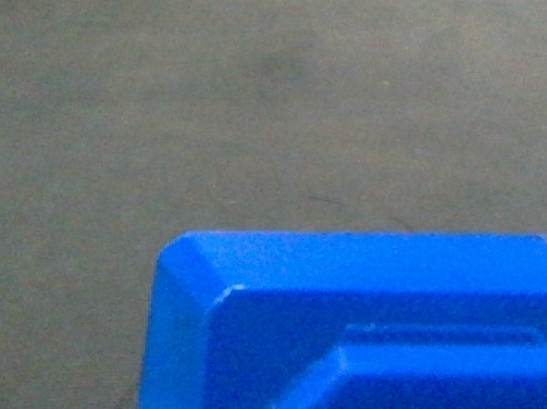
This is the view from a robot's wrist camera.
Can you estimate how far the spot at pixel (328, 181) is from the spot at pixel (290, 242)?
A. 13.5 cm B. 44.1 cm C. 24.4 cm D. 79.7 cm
B
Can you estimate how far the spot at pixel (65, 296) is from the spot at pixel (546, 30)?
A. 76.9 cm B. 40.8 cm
A
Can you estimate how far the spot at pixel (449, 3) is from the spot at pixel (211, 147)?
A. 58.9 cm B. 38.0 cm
A
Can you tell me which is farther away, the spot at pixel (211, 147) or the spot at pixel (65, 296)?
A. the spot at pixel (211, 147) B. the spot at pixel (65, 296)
A
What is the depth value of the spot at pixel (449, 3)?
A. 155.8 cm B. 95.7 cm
B
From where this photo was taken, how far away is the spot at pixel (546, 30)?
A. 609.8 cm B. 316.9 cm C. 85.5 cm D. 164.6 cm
C
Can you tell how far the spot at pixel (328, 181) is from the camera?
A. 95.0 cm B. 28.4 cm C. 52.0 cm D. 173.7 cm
C
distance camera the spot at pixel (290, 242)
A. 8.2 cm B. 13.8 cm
A
